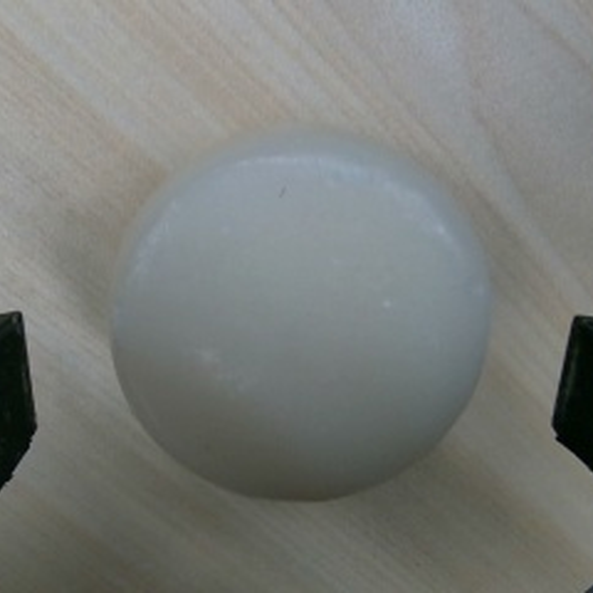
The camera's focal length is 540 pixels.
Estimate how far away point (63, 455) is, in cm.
13.2
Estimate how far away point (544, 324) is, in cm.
12.3
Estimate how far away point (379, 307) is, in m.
0.08
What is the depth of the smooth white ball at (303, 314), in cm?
8.8
